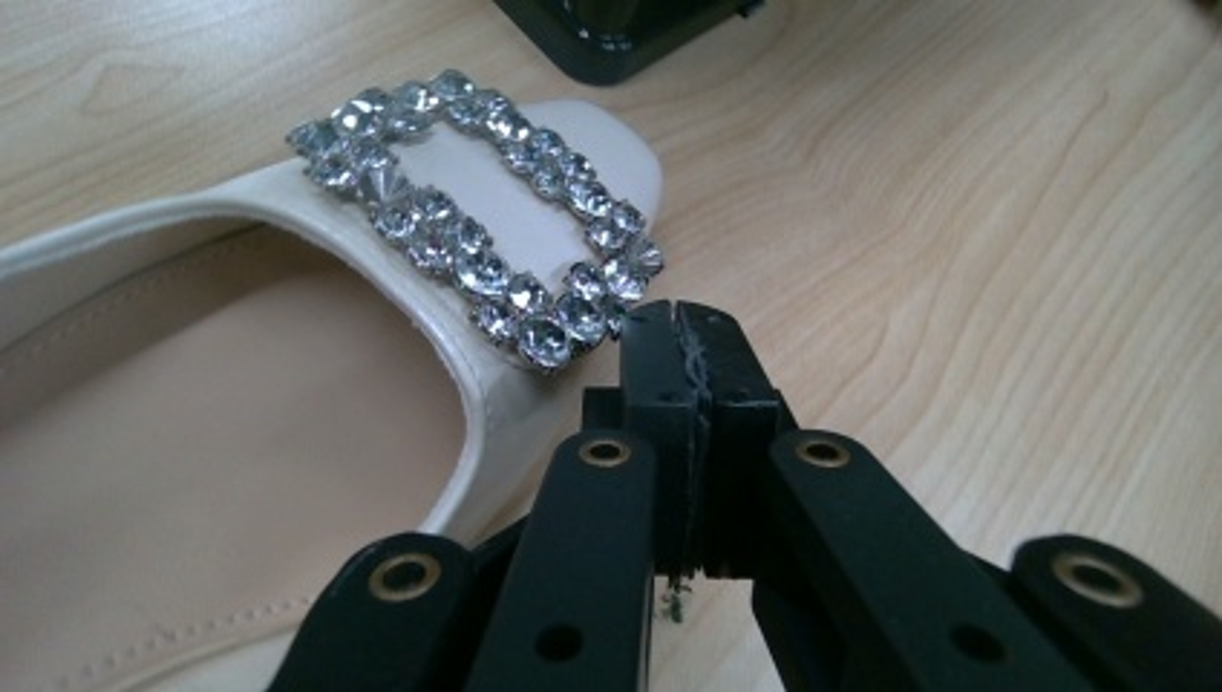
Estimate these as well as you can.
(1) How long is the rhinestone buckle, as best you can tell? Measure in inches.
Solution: approximately 2.3 inches
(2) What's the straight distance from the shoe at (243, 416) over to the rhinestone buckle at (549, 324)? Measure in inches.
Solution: approximately 2.6 inches
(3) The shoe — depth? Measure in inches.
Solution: approximately 4.6 inches
